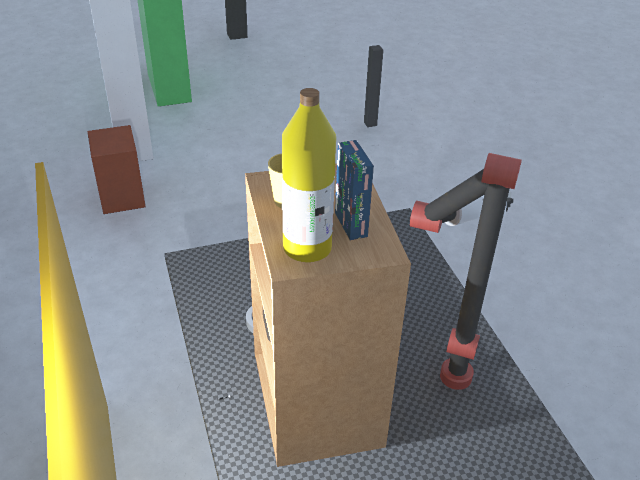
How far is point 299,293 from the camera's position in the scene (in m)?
1.280

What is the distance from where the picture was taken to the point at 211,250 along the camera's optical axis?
215.9 centimetres

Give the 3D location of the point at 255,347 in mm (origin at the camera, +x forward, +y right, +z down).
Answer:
(1823, -161, 269)

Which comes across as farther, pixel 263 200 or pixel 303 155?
pixel 263 200

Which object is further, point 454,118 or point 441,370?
point 454,118

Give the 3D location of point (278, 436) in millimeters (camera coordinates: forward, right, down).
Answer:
(1534, -87, 414)

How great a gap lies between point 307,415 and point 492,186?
1.967 ft

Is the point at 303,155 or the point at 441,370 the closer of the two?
the point at 303,155

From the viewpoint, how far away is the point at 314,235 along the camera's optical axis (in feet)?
4.107

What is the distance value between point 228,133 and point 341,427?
2.541m

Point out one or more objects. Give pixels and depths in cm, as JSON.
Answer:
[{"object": "bottle", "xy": [308, 181], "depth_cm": 117.7}]

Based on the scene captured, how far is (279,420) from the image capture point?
4.921 feet

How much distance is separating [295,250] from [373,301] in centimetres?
17.8

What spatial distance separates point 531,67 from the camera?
452.2 cm

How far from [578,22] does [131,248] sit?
3.601 meters

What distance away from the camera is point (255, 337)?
1.800 meters

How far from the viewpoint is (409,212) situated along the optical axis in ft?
7.618

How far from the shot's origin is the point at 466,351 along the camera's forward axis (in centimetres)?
169.9
